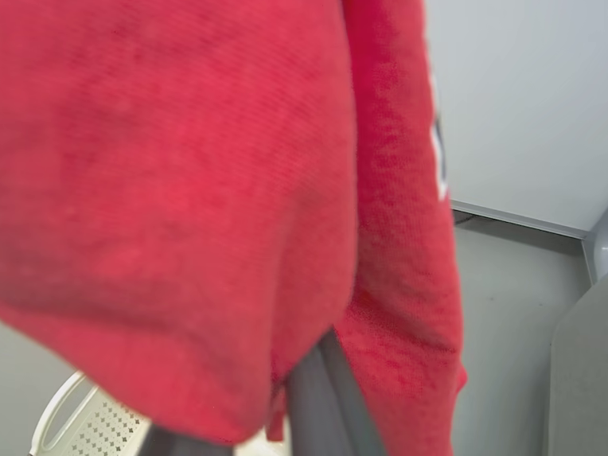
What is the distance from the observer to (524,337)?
0.62m

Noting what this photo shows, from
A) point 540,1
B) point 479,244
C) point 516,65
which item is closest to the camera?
point 540,1

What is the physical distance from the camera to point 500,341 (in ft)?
2.03

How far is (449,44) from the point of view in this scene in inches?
21.54

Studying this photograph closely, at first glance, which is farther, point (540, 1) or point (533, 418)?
point (533, 418)

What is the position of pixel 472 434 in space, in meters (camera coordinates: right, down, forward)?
(0.219, 0.270, 0.525)

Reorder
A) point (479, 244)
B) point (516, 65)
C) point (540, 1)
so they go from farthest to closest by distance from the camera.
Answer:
1. point (479, 244)
2. point (516, 65)
3. point (540, 1)

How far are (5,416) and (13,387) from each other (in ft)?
0.14

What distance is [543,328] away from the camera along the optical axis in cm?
63.6

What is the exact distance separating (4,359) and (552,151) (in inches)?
35.41

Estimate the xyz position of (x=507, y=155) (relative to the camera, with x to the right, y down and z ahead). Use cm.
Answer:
(31.4, -11.3, 63.1)

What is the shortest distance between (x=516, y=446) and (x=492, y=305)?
21.4 centimetres

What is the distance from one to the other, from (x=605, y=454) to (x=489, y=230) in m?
0.50

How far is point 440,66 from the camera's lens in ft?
1.86

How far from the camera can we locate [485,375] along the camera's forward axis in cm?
58.2

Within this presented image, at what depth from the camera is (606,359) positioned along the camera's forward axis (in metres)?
0.37

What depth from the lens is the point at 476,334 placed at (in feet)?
2.05

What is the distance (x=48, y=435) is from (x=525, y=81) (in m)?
0.71

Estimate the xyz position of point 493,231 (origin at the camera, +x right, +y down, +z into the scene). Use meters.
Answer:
(0.356, 0.006, 0.771)

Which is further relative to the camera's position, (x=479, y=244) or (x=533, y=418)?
(x=479, y=244)

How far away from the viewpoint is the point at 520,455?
1.671 ft

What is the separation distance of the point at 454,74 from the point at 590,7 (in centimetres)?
16.6
